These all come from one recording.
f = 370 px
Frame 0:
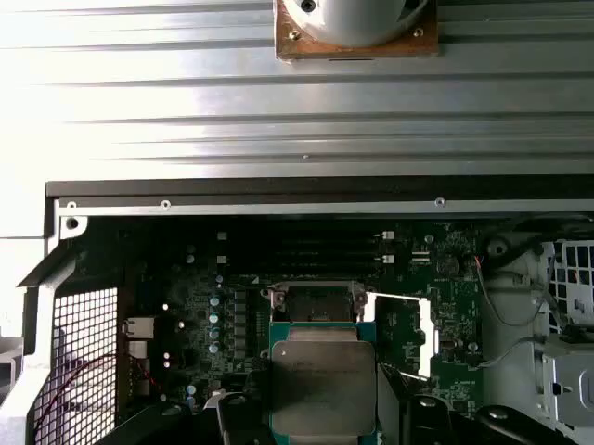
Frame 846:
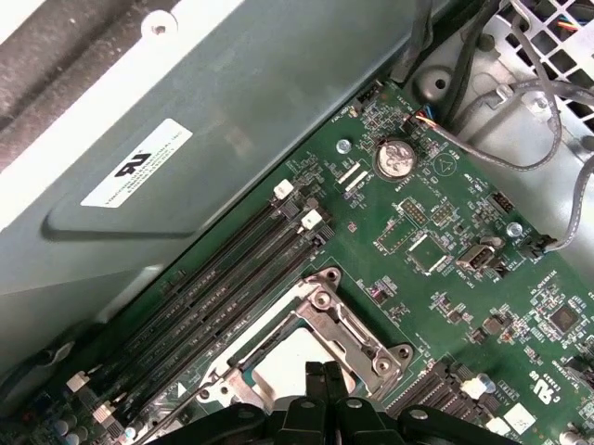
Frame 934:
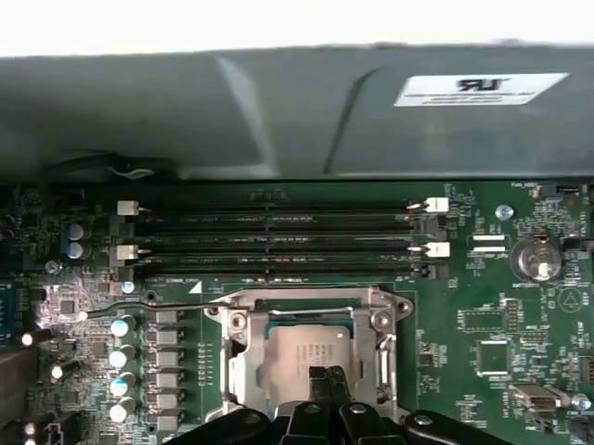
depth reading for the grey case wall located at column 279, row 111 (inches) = 4
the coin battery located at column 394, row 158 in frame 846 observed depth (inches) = 8
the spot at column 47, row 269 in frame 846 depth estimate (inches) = 4
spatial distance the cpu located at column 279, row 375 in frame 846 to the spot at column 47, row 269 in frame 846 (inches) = 5
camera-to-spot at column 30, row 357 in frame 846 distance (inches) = 7
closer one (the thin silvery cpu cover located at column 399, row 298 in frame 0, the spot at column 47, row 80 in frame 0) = thin silvery cpu cover located at column 399, row 298 in frame 0
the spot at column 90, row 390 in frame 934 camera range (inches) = 7
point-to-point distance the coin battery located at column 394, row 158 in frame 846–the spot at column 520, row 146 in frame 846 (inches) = 3
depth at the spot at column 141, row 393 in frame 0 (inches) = 12
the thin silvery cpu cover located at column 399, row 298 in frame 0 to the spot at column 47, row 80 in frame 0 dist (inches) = 16
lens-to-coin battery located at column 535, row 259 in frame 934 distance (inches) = 7
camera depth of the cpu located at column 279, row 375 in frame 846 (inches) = 7
